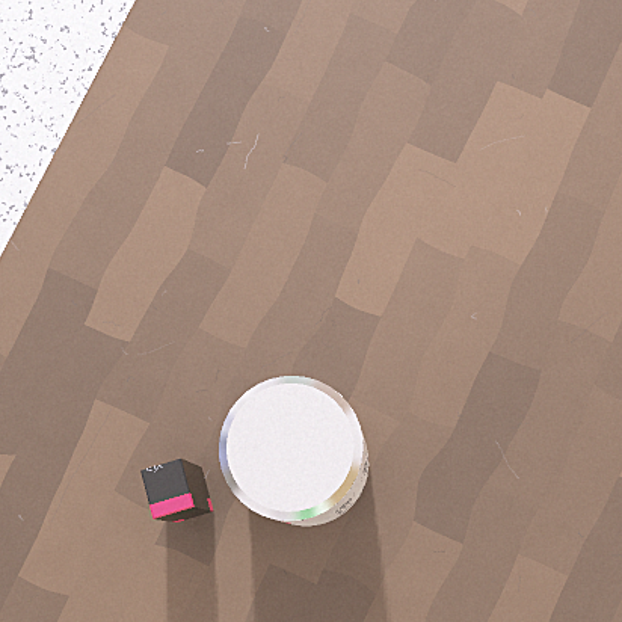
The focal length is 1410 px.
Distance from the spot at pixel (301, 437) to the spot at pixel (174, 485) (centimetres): 8.2 cm
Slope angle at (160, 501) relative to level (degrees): 0°
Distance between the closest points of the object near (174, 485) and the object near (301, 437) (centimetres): 2.2 cm
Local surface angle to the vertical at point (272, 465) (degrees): 90°
